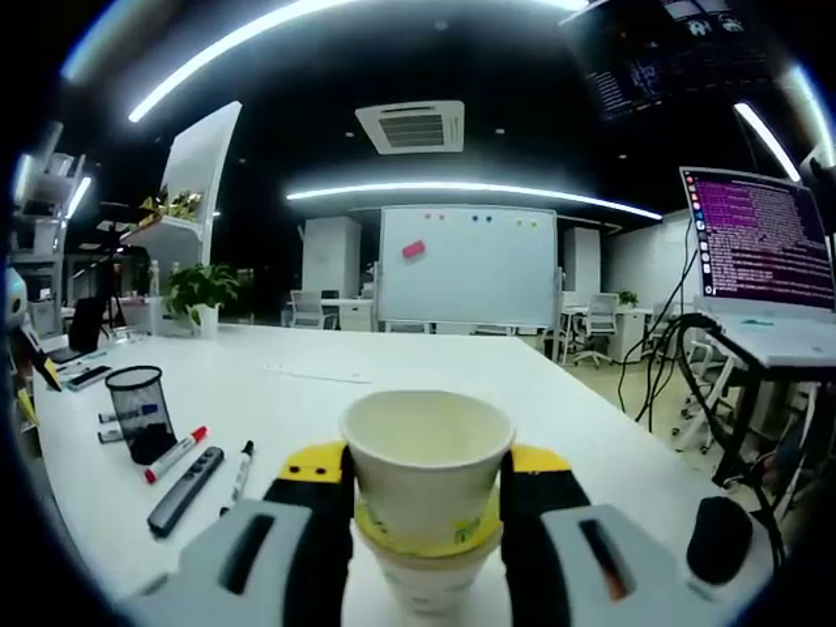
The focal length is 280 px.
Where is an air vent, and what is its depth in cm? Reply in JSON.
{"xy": [408, 127], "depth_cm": 219.8}
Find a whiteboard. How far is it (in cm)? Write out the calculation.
Location: (483, 271)
Edges: (380, 261), (555, 268)
Apparent size = sqrt((555 - 380)**2 + (268 - 261)**2) = 175 px
Physical size ~ 88.0 cm
Depth = focal length * physical size / apparent size = 280 * 88.0 / 175 = 140.8 cm
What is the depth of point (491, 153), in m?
2.891
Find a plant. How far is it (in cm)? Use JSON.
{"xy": [210, 286], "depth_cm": 84.7}
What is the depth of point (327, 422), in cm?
35.2
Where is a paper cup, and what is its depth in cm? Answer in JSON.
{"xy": [427, 450], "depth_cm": 12.7}
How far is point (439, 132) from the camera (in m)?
2.301
